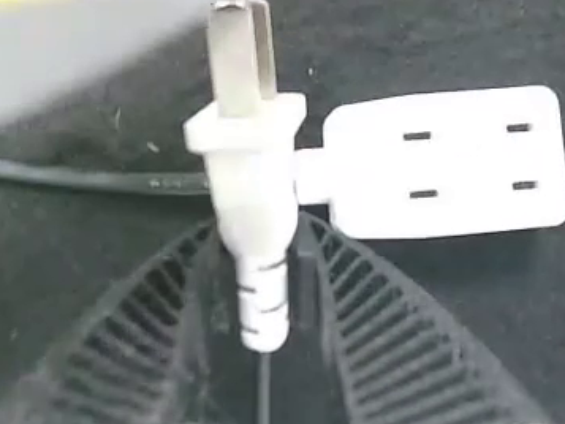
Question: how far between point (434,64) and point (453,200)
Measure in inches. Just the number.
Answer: 1.5

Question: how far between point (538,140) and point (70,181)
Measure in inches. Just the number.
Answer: 4.0

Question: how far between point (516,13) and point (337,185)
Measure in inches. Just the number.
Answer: 2.4

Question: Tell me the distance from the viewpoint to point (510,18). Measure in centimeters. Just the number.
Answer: 16.4

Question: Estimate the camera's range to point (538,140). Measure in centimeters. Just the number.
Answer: 14.4

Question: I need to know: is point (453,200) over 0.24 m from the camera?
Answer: no

